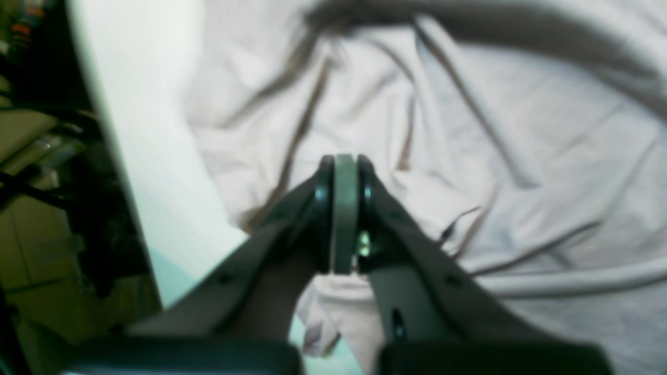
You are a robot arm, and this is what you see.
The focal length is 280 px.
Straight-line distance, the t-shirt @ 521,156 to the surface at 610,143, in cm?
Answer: 5.0
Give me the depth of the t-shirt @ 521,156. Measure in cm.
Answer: 19.2
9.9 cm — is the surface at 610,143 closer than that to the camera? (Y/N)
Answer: N
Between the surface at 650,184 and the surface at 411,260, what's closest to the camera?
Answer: surface at 411,260
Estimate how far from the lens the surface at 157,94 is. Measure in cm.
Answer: 29.5
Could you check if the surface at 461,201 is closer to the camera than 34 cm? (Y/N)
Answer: Y
